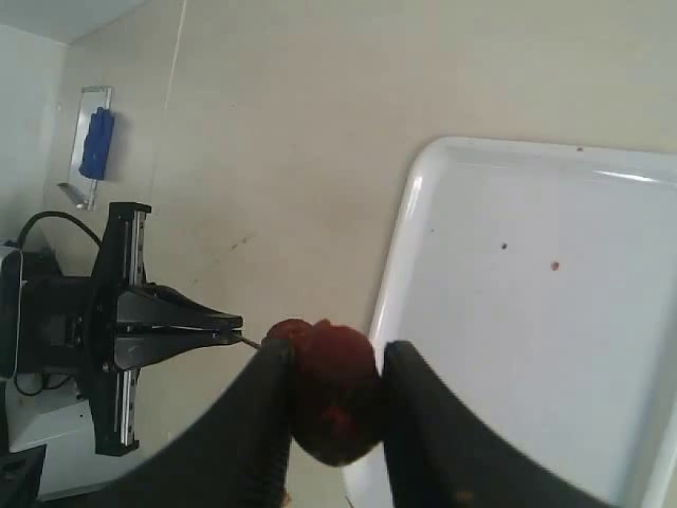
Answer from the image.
<question>How far back from the lens is the point at column 416, row 123?</question>
<answer>38.6 cm</answer>
<question>What distance separates the point at column 240, row 165 from the camera?</question>
<answer>61.8 cm</answer>
<question>Relative to the camera, is the point at column 43, row 52 farther off than the point at column 418, row 176? Answer yes or no.</question>
<answer>yes</answer>
